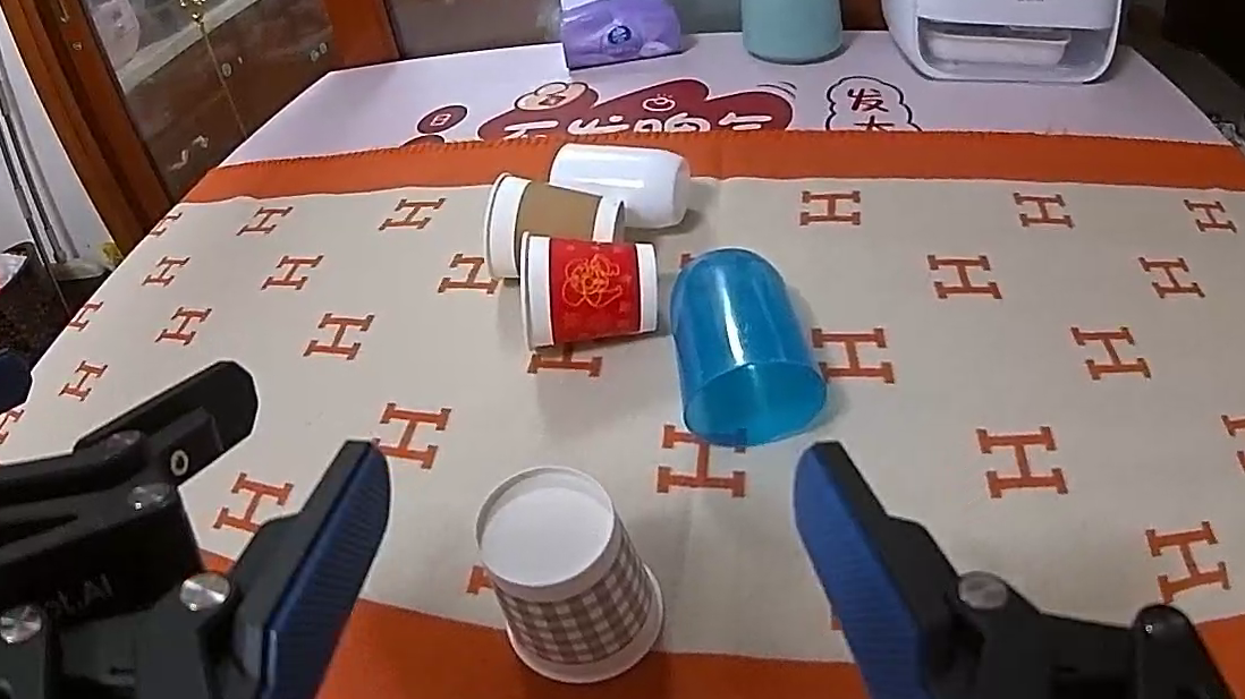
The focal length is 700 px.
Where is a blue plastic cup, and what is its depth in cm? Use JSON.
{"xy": [745, 356], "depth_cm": 32.2}
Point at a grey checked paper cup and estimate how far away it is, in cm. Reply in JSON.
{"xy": [573, 577], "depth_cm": 22.5}
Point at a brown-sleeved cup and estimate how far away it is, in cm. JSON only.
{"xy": [550, 214], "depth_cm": 45.0}
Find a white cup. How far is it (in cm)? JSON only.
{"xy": [624, 180], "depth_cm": 48.2}
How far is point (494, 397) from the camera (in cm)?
41.1
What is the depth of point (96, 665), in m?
0.06
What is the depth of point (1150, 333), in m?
0.34
